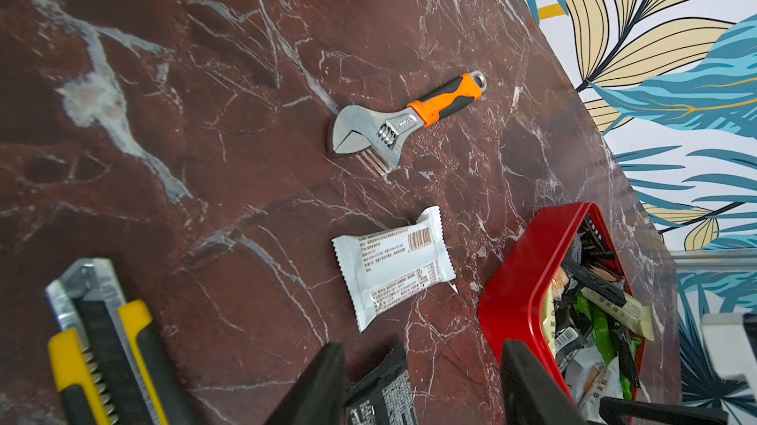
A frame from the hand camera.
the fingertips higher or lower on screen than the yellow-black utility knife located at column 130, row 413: higher
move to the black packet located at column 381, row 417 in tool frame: left by 2.5 centimetres, down by 12.3 centimetres, forward by 4.7 centimetres
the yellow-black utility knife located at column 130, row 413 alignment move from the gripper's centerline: left by 11.8 centimetres, down by 5.1 centimetres
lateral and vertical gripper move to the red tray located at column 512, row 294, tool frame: right by 7.7 centimetres, down by 11.7 centimetres
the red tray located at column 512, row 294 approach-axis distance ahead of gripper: 13.3 centimetres
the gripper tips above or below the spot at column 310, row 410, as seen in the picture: above
